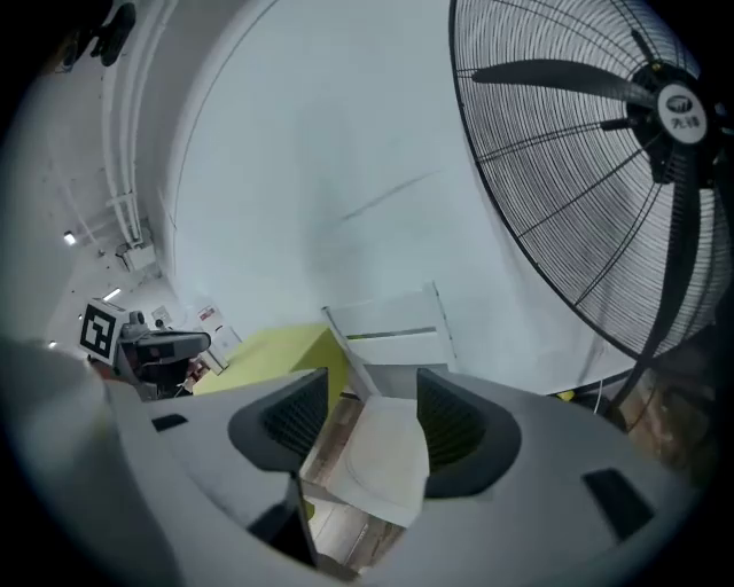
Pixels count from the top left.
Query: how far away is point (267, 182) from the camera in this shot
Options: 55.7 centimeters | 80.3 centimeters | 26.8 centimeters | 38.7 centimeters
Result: 55.7 centimeters
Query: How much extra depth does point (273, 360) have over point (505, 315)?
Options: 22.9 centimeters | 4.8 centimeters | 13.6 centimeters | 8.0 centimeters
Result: 13.6 centimeters
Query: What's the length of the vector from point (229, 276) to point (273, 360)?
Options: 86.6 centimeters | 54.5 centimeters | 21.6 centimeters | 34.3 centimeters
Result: 86.6 centimeters
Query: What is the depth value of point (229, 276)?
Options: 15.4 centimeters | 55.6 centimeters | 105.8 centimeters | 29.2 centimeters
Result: 105.8 centimeters
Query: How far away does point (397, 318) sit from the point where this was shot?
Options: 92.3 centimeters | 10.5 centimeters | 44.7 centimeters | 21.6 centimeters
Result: 44.7 centimeters
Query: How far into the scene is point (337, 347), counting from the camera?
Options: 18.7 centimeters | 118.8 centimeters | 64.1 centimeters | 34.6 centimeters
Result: 64.1 centimeters
